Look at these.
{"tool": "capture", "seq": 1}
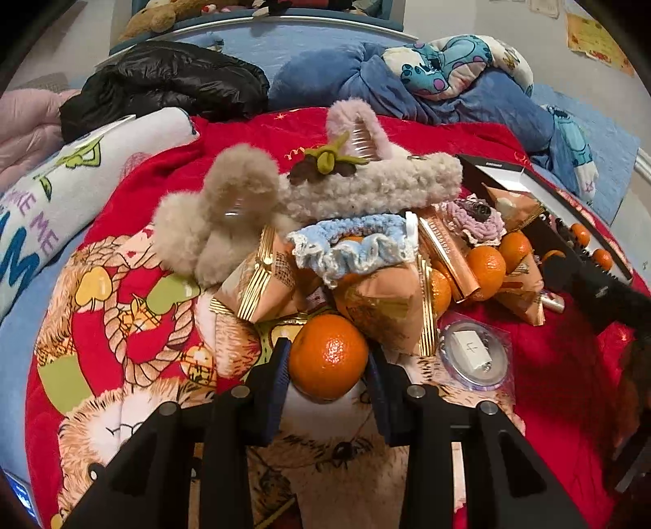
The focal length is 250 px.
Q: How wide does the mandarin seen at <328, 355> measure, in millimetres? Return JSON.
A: {"result_mm": 33}
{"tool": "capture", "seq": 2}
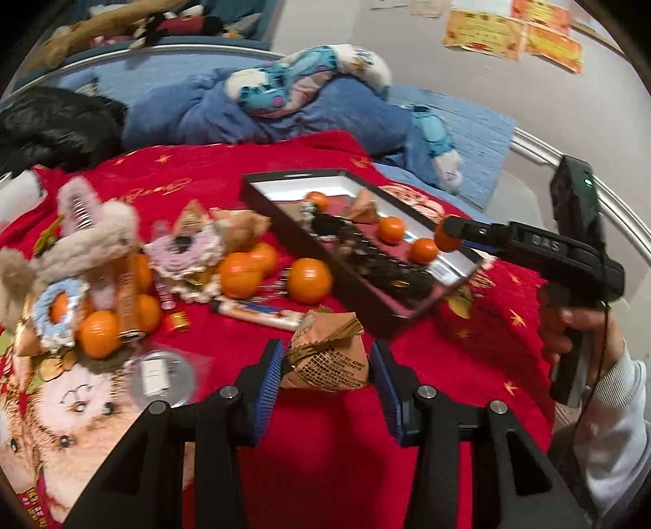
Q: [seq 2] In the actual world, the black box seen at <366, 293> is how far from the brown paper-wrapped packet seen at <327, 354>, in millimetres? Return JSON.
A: {"result_mm": 105}
